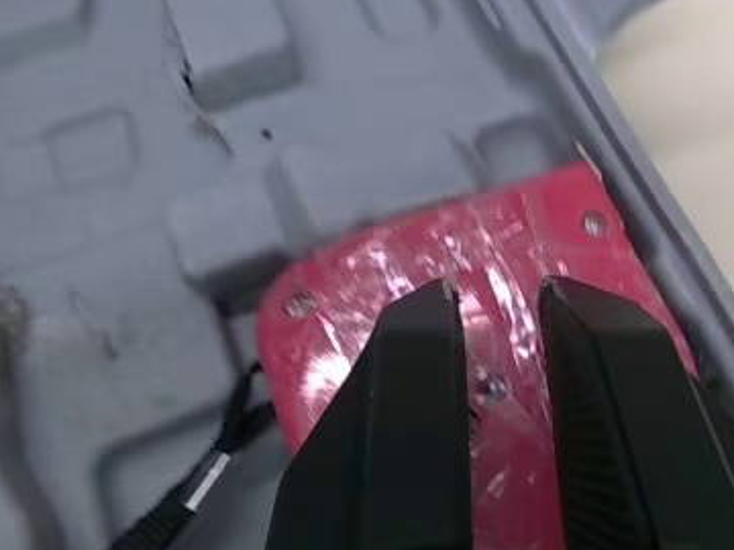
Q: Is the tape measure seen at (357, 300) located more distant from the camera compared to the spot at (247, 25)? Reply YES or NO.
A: NO
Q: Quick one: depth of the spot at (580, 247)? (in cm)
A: 11.6 centimetres
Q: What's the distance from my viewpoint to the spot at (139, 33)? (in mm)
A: 153 millimetres
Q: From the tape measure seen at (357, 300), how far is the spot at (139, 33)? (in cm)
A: 7.6 centimetres
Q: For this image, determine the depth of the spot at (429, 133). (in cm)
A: 12.9 centimetres
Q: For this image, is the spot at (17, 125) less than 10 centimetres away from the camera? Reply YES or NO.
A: NO
